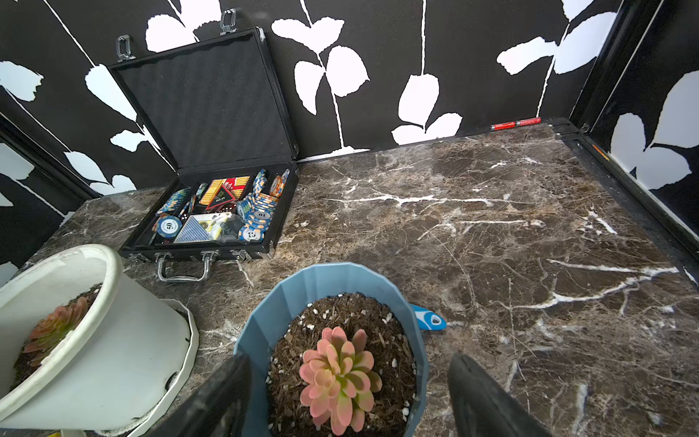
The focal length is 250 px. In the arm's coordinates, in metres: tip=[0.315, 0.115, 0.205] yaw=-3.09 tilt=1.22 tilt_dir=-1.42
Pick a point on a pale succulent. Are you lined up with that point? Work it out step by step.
Pale succulent: pixel (338, 375)
Spot straight below the gripper: (383, 411)
Gap right in the picture: about -0.028 m
Gap up in the picture: about 0.018 m
Picture right, in the arm's axes = (cos(yaw), sin(yaw)) = (cos(-3.09), sin(-3.09)) = (-0.999, -0.052)
Picture up, in the arm's axes = (-sin(yaw), cos(yaw)) = (0.052, -0.999)
Move = gap right * picture right + gap up * picture up = -0.028 * (-0.999, -0.052) + 0.018 * (0.052, -0.999) = (0.029, -0.017) m
New position = tip + move = (0.315, 0.115) + (0.029, -0.017) = (0.344, 0.098) m
Length of the move = sqrt(0.029^2 + (-0.017)^2) = 0.034 m
Lined up (within 0.02 m)? 0.034 >= 0.02, so no
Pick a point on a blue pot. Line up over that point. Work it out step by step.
Blue pot: pixel (321, 281)
Spot straight below the gripper: (383, 411)
Gap right in the picture: about -0.044 m
Gap up in the picture: about 0.088 m
Picture right, in the arm's axes = (cos(yaw), sin(yaw)) = (cos(-3.09), sin(-3.09)) = (-0.999, -0.052)
Picture up, in the arm's axes = (-sin(yaw), cos(yaw)) = (0.052, -0.999)
Move = gap right * picture right + gap up * picture up = -0.044 * (-0.999, -0.052) + 0.088 * (0.052, -0.999) = (0.049, -0.086) m
New position = tip + move = (0.315, 0.115) + (0.049, -0.086) = (0.364, 0.029) m
Length of the move = sqrt(0.049^2 + (-0.086)^2) = 0.099 m
Lined up before moving (within 0.02 m)? 0.099 >= 0.02, so no
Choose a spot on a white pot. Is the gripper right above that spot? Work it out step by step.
White pot: pixel (100, 380)
Spot straight below the gripper: (383, 411)
Gap right in the picture: about -0.257 m
Gap up in the picture: about 0.025 m
Picture right, in the arm's axes = (cos(yaw), sin(yaw)) = (cos(-3.09), sin(-3.09)) = (-0.999, -0.052)
Picture up, in the arm's axes = (-sin(yaw), cos(yaw)) = (0.052, -0.999)
Move = gap right * picture right + gap up * picture up = -0.257 * (-0.999, -0.052) + 0.025 * (0.052, -0.999) = (0.258, -0.012) m
New position = tip + move = (0.315, 0.115) + (0.258, -0.012) = (0.573, 0.103) m
Length of the move = sqrt(0.258^2 + (-0.012)^2) = 0.258 m
Lined up (within 0.02 m)? 0.258 >= 0.02, so no
